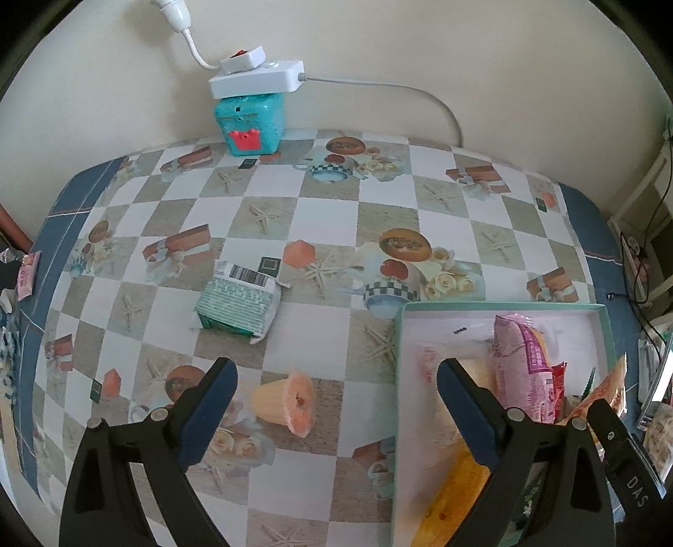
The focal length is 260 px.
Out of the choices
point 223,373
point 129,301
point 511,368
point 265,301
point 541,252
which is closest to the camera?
point 223,373

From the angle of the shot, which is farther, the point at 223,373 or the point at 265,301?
the point at 265,301

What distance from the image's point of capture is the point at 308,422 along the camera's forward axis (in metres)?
0.166

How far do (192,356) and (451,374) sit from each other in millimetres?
204

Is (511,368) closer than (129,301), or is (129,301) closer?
(511,368)

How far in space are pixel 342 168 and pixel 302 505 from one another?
0.354m

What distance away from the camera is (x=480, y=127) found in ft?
0.952

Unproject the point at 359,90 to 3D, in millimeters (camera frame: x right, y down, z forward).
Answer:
(32, -270, 274)

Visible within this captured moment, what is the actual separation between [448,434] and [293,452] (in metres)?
0.116

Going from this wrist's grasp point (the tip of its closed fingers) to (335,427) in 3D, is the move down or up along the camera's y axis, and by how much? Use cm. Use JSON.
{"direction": "down", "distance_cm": 7.1}

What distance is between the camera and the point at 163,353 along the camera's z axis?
19.7 cm

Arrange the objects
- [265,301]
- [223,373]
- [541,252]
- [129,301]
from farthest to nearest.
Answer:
[541,252]
[129,301]
[265,301]
[223,373]

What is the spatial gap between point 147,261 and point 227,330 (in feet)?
0.470

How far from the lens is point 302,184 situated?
0.925 ft

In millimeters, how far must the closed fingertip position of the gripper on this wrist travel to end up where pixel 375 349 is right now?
82

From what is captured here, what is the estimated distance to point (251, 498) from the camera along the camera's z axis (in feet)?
0.486

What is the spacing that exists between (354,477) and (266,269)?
196mm

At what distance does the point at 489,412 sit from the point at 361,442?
133mm

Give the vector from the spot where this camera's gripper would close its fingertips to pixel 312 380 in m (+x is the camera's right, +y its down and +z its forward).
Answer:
(-0.017, 0.037, 0.063)

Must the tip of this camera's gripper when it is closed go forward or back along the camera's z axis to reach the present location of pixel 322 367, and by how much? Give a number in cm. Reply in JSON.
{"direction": "forward", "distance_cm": 6.7}

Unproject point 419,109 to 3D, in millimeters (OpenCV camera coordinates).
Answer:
(119, -255, 288)

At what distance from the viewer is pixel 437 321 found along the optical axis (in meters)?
0.195

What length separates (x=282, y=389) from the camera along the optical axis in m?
0.150

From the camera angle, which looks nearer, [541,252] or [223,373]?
[223,373]

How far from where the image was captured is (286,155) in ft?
1.014

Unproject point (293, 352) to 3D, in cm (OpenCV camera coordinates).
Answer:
(-3.3, 5.1, 20.2)

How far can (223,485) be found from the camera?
0.496 feet
